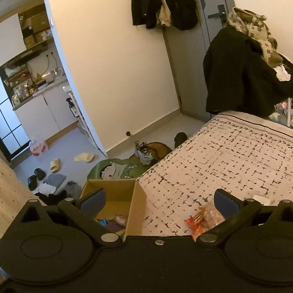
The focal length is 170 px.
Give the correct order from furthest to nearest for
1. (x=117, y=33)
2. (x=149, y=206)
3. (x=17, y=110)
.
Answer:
1. (x=17, y=110)
2. (x=117, y=33)
3. (x=149, y=206)

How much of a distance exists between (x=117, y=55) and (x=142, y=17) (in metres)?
0.40

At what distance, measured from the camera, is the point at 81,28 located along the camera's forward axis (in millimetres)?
953

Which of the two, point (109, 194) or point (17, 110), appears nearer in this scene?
point (109, 194)

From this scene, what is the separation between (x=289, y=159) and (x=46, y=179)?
1874mm

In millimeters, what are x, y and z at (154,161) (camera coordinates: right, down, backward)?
(61, 111, -1247)

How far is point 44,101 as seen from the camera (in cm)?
199.9

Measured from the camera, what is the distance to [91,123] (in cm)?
131.7

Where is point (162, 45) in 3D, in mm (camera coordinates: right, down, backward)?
(128, -950, -1375)

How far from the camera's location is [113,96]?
1.33 meters

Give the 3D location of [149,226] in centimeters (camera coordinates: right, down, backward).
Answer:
(0.6, 20.1, -39.2)

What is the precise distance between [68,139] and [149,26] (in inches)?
66.36

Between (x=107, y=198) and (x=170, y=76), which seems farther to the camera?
(x=170, y=76)

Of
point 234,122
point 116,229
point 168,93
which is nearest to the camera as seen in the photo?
point 116,229

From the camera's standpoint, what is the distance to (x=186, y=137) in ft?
4.35

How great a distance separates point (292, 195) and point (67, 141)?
2.26 meters

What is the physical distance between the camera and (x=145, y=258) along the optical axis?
1.81 inches

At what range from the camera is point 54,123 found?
218.5 cm

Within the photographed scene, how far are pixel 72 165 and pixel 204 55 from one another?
5.127 feet

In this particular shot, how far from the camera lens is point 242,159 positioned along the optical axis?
17.75 inches

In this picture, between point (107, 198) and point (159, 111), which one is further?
point (159, 111)

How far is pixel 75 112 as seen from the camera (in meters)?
1.50

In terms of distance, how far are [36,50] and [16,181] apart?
226.0 centimetres
